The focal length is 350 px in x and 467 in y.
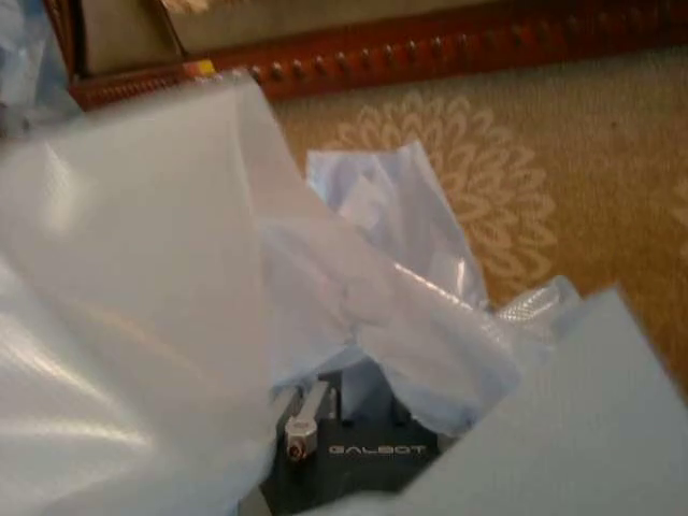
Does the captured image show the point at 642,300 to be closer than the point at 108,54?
Yes

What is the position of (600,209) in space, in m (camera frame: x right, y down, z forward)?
(0.377, -0.062, 0.517)

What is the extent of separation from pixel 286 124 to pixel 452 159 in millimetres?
352

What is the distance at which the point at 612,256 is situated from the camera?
0.487 metres

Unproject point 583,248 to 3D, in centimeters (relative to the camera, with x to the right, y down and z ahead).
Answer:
(34.0, -1.7, 50.0)

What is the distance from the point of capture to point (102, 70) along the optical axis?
661mm

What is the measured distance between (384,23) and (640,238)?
44.4cm

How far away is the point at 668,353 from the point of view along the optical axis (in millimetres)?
426

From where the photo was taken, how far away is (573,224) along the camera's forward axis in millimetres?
517

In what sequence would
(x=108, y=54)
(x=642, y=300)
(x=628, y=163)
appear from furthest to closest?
(x=108, y=54) → (x=628, y=163) → (x=642, y=300)

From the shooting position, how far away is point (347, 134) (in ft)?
2.261

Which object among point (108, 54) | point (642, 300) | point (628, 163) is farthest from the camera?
point (108, 54)

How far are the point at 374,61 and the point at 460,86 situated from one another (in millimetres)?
195

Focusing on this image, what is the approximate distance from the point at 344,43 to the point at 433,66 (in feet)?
0.491

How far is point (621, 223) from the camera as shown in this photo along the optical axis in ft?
1.649

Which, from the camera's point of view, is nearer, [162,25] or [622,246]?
[622,246]

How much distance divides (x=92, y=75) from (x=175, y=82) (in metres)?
0.172

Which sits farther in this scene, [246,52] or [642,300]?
[246,52]

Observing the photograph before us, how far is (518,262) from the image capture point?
51.3 cm

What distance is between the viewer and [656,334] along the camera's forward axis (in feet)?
1.433

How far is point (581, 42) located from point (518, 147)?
0.450 ft

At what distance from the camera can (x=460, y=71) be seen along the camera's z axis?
0.576 m

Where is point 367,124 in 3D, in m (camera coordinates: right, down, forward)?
(0.039, -0.208, 0.689)
